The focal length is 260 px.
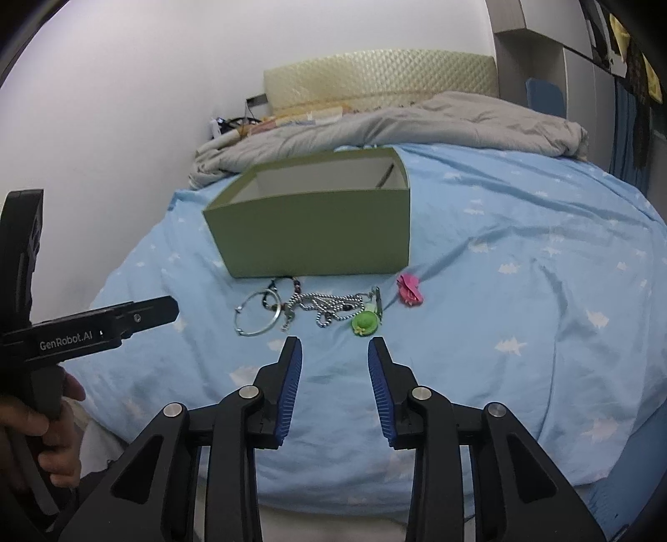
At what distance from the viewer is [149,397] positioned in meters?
0.214

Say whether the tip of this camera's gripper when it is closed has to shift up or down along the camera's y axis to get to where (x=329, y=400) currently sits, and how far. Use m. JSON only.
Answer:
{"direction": "down", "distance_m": 0.062}

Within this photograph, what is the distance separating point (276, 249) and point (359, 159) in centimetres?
20.6

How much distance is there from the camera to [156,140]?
104.2 centimetres

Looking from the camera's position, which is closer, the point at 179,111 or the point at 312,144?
the point at 312,144

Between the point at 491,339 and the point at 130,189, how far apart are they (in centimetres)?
143.7

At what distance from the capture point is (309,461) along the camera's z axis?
16.4 centimetres

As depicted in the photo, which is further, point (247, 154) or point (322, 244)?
point (247, 154)

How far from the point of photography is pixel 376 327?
23.6 centimetres

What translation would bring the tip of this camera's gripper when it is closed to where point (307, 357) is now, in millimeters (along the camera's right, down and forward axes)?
(-23, 36, 100)

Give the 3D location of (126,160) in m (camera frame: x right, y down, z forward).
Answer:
(-1.004, -0.581, 0.857)

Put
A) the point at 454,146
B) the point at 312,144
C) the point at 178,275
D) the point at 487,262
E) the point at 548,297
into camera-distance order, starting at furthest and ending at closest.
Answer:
the point at 312,144 > the point at 454,146 > the point at 178,275 > the point at 487,262 > the point at 548,297

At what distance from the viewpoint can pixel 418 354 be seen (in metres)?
0.210

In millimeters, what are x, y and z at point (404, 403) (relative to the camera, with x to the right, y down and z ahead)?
(23, 39, 72)

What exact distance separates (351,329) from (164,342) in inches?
9.21

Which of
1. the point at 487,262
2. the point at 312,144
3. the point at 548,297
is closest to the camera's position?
the point at 548,297

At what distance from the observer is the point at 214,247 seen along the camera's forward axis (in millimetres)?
433

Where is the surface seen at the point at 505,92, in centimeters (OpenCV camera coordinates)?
(134.2, -143.5, 123.3)

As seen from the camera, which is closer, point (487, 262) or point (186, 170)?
point (487, 262)

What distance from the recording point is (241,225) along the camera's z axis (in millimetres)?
288

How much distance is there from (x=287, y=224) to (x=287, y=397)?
0.226 metres

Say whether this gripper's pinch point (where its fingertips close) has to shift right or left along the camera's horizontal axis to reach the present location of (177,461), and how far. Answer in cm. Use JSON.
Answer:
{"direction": "left", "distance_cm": 4.3}

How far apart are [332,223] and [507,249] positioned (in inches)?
9.63

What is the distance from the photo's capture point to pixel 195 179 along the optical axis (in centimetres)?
77.3

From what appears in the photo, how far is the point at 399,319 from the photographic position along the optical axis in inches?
9.65

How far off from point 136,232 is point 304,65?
1565 millimetres

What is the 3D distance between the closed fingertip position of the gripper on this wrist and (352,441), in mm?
98
